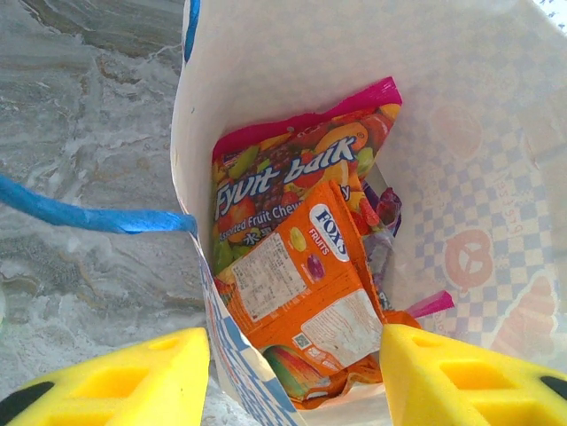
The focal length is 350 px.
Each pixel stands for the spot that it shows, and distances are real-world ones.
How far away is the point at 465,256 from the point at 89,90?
0.428 m

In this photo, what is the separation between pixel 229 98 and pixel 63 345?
27.4 cm

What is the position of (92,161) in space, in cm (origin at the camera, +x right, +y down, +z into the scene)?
(-21.0, -5.6, 37.1)

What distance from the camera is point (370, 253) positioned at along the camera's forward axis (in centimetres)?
35.0

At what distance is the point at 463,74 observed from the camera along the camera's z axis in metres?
0.277

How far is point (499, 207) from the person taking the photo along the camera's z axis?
0.280 m

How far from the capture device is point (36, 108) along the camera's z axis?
36.9 cm

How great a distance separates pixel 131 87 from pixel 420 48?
0.322 metres

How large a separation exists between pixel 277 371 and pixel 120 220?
23.3cm

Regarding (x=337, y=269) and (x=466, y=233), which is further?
(x=466, y=233)

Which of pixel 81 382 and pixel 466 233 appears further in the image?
pixel 466 233

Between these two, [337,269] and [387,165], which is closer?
[337,269]

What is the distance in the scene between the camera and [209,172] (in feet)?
1.177

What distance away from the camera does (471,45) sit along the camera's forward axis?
25.4cm

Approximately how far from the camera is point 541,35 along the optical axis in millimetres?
226

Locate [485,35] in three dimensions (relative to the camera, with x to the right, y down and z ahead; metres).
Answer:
(0.140, -0.126, 0.243)

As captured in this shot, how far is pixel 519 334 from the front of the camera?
0.239 m
